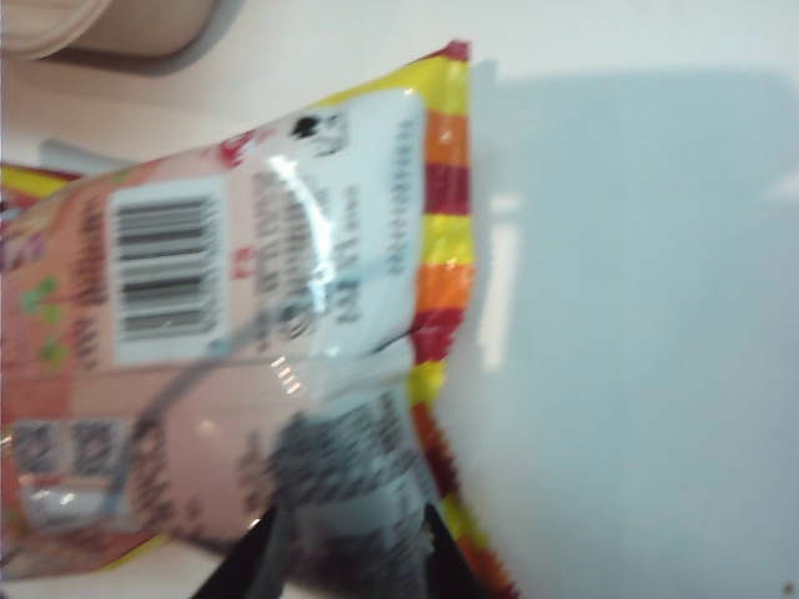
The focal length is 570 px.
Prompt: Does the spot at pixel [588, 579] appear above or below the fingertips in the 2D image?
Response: Below

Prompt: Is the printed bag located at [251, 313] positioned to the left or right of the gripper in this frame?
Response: Left

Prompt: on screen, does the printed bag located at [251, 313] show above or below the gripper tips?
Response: Above

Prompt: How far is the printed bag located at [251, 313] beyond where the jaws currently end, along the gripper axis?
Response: 3.3 centimetres

